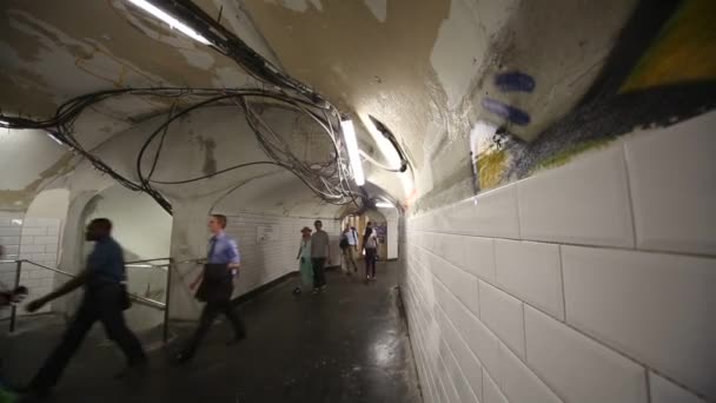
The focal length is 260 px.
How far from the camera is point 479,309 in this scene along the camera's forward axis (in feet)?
3.35

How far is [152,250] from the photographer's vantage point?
6.72 meters

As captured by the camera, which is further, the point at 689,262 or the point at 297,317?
the point at 297,317

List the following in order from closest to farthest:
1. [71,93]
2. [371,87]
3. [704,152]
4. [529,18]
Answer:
[704,152], [529,18], [371,87], [71,93]

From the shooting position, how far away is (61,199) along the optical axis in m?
4.75

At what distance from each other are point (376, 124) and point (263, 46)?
4.32ft

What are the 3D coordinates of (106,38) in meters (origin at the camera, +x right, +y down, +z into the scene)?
(-2.73, -1.77, 2.81)

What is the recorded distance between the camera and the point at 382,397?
2.58m

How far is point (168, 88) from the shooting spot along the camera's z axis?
10.8 ft

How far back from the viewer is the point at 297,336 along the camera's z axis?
3986mm

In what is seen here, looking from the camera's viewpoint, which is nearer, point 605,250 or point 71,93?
point 605,250

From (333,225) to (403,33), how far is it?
10.6 m

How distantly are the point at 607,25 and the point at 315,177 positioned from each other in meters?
4.38

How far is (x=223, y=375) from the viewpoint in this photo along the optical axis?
9.50ft

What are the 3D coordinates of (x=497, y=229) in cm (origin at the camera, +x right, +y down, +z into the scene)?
(48, 10, 89)

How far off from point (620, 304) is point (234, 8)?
2.85m

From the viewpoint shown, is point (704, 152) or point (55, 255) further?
point (55, 255)

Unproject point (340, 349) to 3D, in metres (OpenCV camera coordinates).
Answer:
(-0.23, 2.03, 3.55)

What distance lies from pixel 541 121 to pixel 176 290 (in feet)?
17.8

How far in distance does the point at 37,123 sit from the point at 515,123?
555cm

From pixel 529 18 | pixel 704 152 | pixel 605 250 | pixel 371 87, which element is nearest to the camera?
pixel 704 152

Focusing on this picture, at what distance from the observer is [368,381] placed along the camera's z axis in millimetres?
2846

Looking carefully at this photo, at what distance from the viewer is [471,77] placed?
3.20 feet
